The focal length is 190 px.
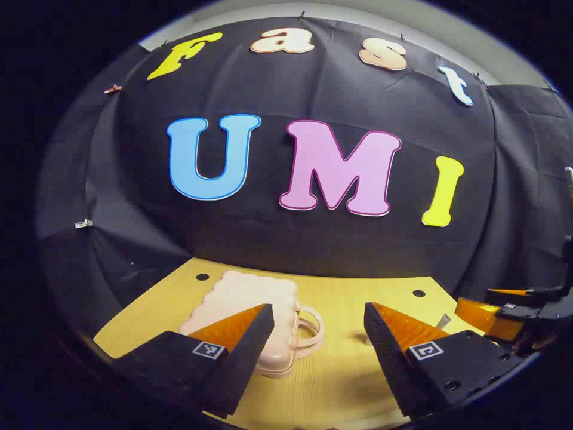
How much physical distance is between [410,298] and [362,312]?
0.753 ft

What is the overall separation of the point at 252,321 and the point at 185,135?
2.181ft

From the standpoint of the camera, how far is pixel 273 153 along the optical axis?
55.7cm

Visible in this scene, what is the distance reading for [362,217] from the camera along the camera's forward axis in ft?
2.009

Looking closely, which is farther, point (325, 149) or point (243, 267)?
point (243, 267)

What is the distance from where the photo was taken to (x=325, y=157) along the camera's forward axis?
1.778ft

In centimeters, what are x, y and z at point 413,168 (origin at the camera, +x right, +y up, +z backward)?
(41.9, 18.6, -52.1)

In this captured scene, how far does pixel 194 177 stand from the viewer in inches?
23.46

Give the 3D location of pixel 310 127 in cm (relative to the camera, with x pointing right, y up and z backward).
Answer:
(6.2, 29.7, -51.3)

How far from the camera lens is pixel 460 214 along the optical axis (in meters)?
0.549

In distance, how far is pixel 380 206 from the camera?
0.581 m

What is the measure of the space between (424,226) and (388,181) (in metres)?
0.262

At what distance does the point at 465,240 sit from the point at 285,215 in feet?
2.736

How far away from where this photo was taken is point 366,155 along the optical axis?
52.5 centimetres

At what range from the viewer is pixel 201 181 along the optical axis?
598 millimetres

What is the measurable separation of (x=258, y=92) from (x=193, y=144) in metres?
0.280

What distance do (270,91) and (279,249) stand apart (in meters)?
0.626

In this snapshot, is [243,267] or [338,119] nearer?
[338,119]

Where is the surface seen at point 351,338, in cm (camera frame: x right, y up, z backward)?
(16.2, -38.8, -39.8)

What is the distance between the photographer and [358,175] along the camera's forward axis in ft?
1.816
